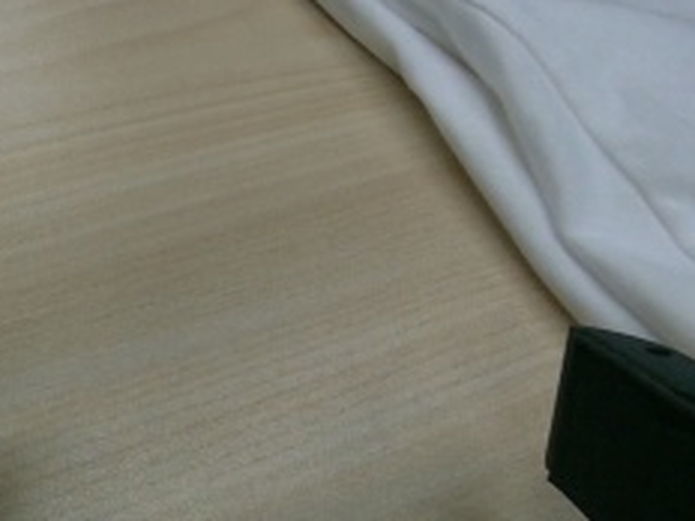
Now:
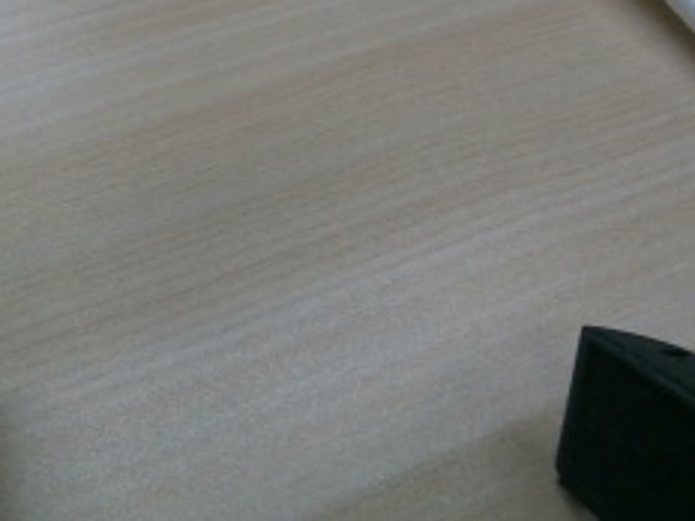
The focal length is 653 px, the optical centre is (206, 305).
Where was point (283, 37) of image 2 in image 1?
[305, 159]
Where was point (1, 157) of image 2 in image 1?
[31, 269]
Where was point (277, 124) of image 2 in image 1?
[301, 246]
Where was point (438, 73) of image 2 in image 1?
[454, 201]
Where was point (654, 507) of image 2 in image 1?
on the gripper
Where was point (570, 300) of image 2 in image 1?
hidden
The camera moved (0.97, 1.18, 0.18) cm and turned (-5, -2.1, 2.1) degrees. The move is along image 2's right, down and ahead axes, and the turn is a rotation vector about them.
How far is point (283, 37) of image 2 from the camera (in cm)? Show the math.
In image 1: (305, 159)
Lens distortion: small
Without the rotation = (305, 159) rotated by (5, 2.1, -2.1) degrees = (326, 93)
Shift in y = 93 - 37 = 56 px
Pixels from centre = 93 - 305 = -212 px
Depth = (focal length * move down - pixels from centre * move ahead) / shift = (653 * 1.18 - (-212) * 0.18) / 56 = (770.54 - (-38.16)) / 56 = 808.7 / 56 = 14.4 cm
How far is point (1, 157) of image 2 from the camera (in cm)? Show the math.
In image 1: (31, 269)
Lens distortion: small
Without the rotation = (31, 269) rotated by (5, 2.1, -2.1) degrees = (53, 218)
Shift in y = 218 - 157 = 61 px
Pixels from centre = 218 - 305 = -87 px
Depth = (focal length * move down - pixels from centre * move ahead) / shift = (653 * 1.18 - (-87) * 0.18) / 61 = (770.54 - (-15.66)) / 61 = 786.2 / 61 = 12.9 cm
